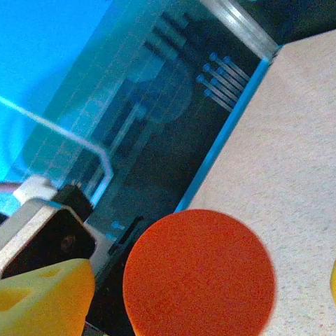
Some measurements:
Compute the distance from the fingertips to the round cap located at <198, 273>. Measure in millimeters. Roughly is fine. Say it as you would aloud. Five millimetres
